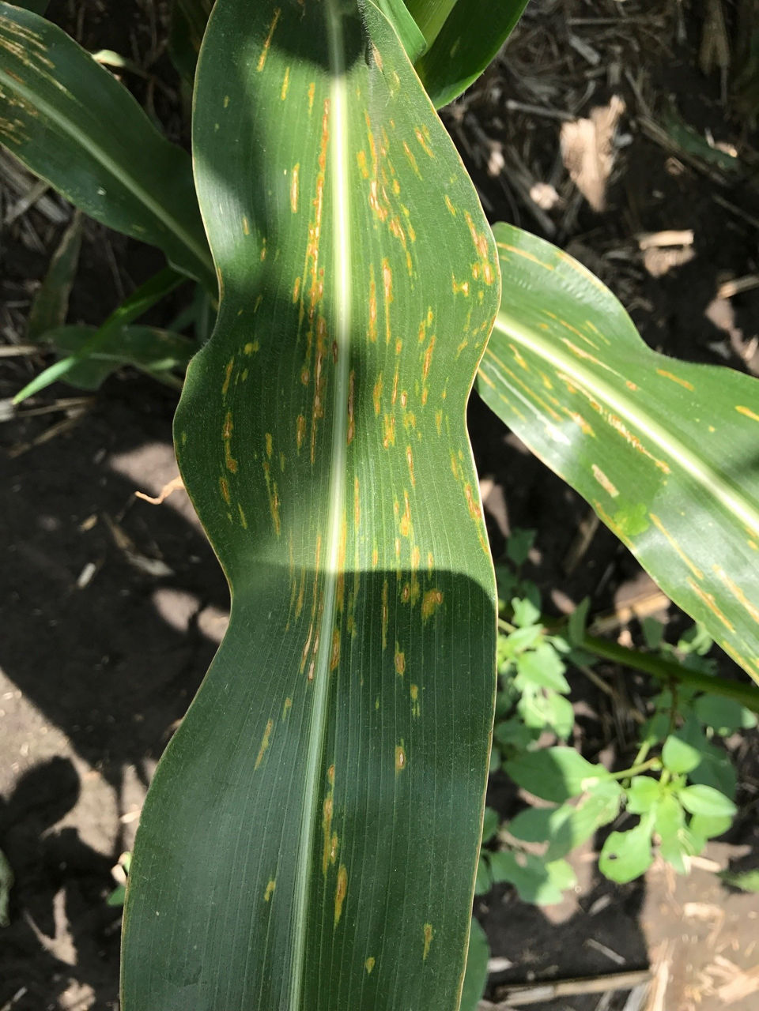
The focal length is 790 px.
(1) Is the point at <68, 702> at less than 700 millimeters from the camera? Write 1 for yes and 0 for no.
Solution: 1
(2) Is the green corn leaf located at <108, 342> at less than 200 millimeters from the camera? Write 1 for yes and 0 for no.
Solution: 0
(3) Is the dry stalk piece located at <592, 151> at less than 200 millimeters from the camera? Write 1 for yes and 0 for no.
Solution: 0
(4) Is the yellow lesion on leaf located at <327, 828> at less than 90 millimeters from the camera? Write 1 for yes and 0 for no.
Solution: 0
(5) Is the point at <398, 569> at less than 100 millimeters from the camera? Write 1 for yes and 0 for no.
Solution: 0
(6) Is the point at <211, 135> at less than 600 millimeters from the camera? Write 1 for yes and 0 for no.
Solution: 1
